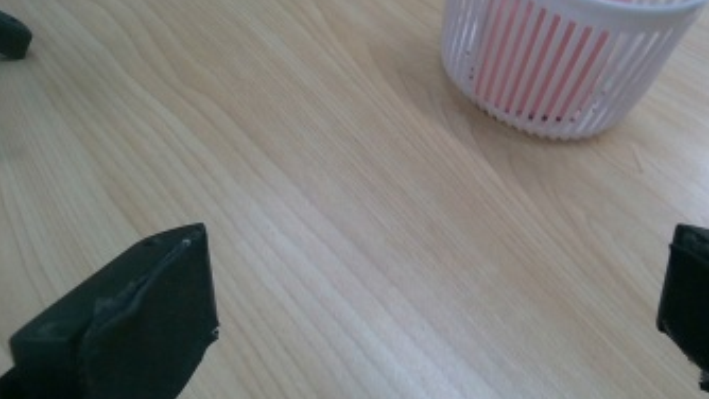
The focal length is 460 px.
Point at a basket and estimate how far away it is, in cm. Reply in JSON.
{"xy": [572, 47], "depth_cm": 20.6}
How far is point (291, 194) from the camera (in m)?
0.238
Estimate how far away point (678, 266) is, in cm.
8.3
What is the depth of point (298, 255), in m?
0.219
